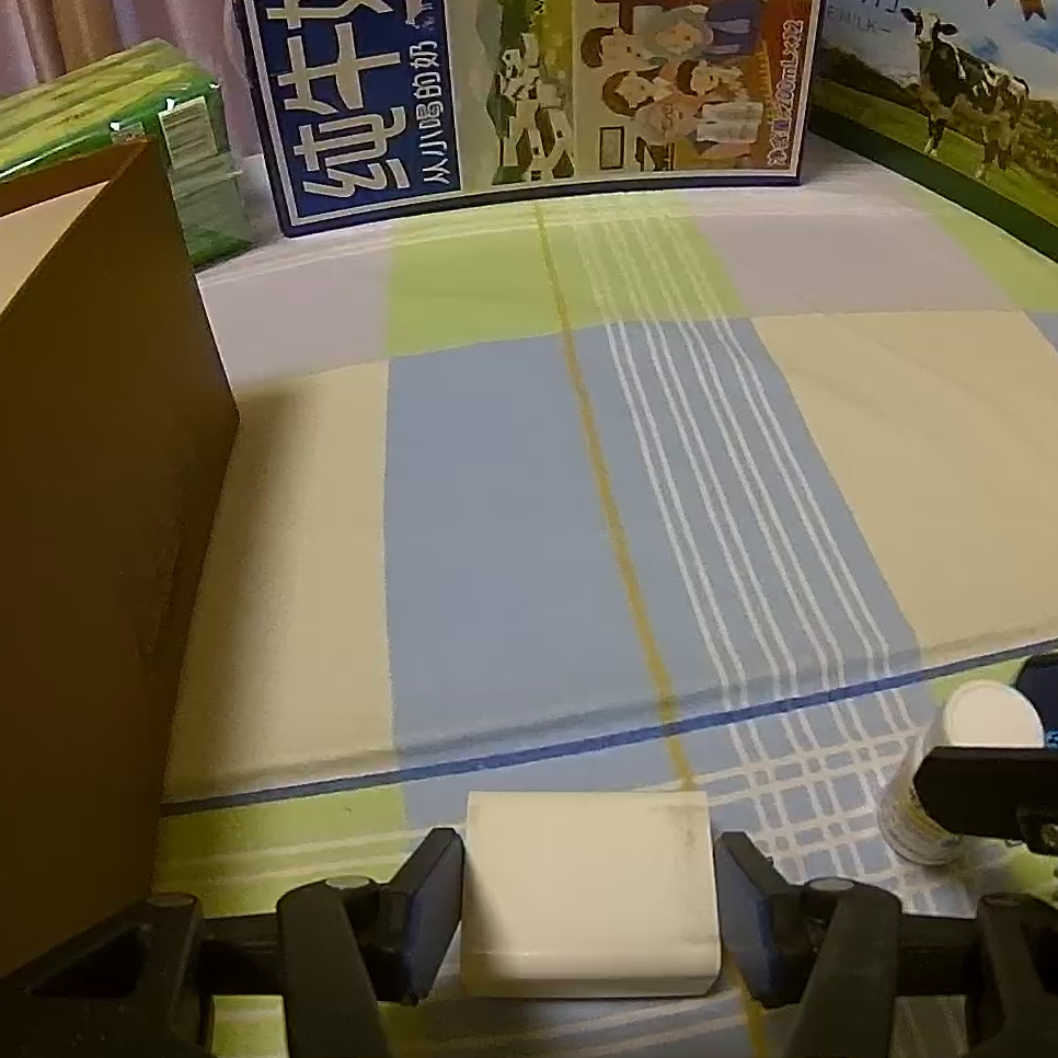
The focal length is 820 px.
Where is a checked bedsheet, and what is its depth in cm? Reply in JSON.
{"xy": [830, 447], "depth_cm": 26.8}
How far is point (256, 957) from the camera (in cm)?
8.9
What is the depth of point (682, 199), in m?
0.38
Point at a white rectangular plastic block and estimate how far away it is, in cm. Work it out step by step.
Position in the image: (589, 890)
Endpoints: (589, 792), (591, 998)
Size in pixels = √((591 − 589)² + (998 − 792)²) = 206 px
Real size ≈ 4.2 cm
Distance = focal length × real size / size in pixels = 820 × 4.2 / 206 = 16.7 cm
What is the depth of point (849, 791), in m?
0.20
